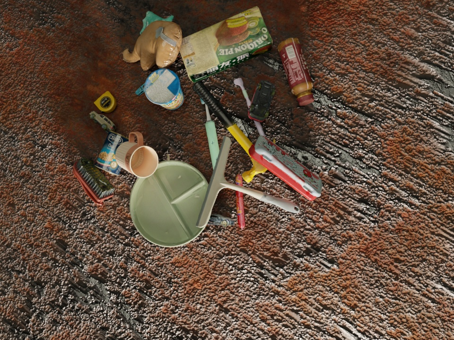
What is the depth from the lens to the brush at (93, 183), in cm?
124.4
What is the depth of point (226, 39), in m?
1.160
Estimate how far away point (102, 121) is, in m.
1.247
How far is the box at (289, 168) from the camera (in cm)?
106.9
